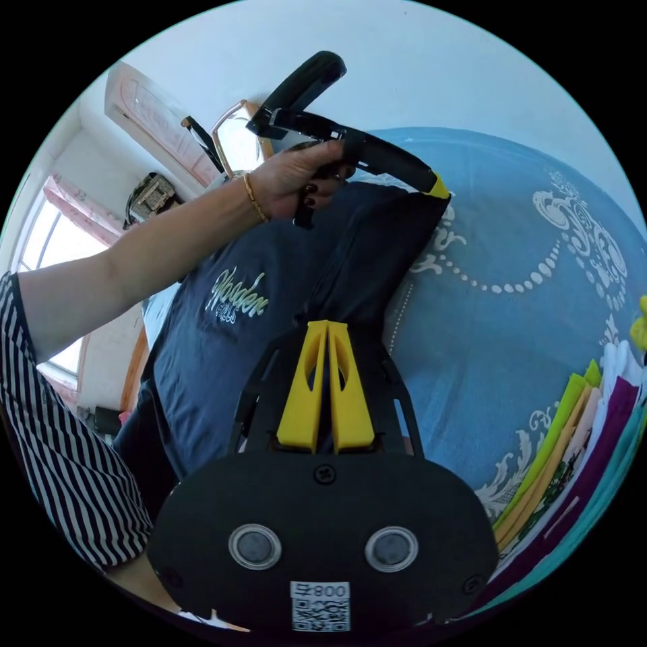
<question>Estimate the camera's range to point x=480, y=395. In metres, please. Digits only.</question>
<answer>0.135</answer>
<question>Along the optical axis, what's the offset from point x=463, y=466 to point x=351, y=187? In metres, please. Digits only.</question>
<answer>0.175</answer>
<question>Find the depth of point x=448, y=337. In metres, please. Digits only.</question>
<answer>0.169</answer>
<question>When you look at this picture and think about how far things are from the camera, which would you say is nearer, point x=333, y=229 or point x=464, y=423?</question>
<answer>point x=464, y=423</answer>
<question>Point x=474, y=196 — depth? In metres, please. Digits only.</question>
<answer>0.204</answer>
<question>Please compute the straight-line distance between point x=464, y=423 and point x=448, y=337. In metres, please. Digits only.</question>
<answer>0.087</answer>
